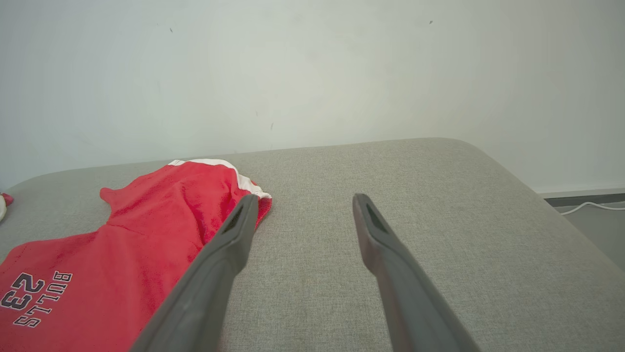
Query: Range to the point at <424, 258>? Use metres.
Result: 0.237 meters
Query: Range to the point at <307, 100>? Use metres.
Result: 0.582 meters
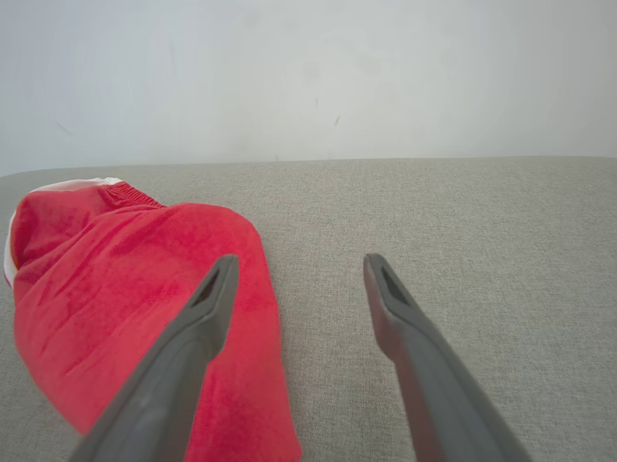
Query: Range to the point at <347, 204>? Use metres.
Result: 0.315 meters
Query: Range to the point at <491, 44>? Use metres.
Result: 0.426 meters
